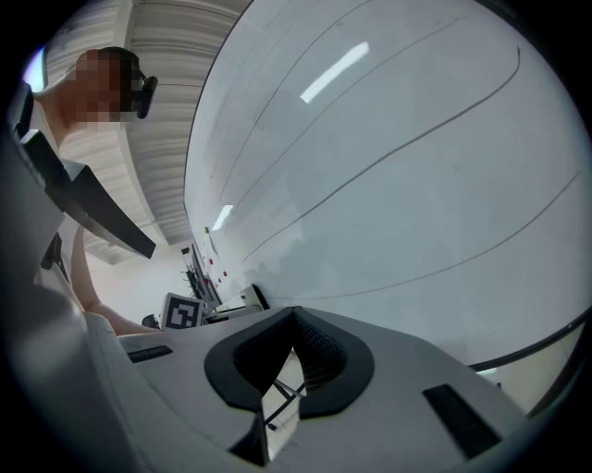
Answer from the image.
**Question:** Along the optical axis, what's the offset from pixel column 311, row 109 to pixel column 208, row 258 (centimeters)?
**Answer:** roughly 52.8 cm

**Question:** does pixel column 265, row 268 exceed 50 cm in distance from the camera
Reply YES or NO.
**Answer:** NO

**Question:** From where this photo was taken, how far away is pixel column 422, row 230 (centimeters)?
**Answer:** roughly 10.5 cm

